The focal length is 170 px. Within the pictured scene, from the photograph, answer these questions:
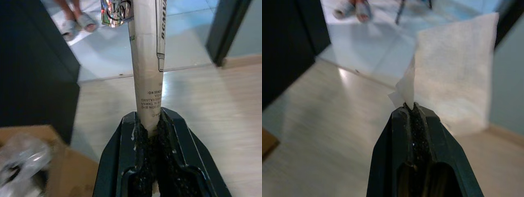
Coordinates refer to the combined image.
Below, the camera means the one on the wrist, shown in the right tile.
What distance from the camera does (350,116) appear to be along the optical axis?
0.83 metres

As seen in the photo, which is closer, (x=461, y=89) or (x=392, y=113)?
(x=392, y=113)

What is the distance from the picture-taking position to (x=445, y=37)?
112 mm

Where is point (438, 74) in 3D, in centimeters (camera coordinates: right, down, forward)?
(3.1, -1.5, 11.5)

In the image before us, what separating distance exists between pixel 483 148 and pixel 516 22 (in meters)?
0.62

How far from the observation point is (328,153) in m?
0.79

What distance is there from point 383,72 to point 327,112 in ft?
1.27

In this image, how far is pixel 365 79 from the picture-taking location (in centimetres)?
94.8

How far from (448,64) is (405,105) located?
4.7cm

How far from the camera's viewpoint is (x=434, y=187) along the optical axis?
0.06 m

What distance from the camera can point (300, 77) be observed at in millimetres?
932

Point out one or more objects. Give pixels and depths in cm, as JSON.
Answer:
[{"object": "thin white square tissue", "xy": [454, 66], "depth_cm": 11.7}]

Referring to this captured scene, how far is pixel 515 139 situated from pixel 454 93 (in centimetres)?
98.2

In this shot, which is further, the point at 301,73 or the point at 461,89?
the point at 301,73

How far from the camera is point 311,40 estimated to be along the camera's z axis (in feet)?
2.95

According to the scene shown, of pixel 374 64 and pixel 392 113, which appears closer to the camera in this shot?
pixel 392 113

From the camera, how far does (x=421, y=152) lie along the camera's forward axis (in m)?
0.06

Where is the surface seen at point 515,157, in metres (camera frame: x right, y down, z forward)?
(0.619, 0.310, 0.844)
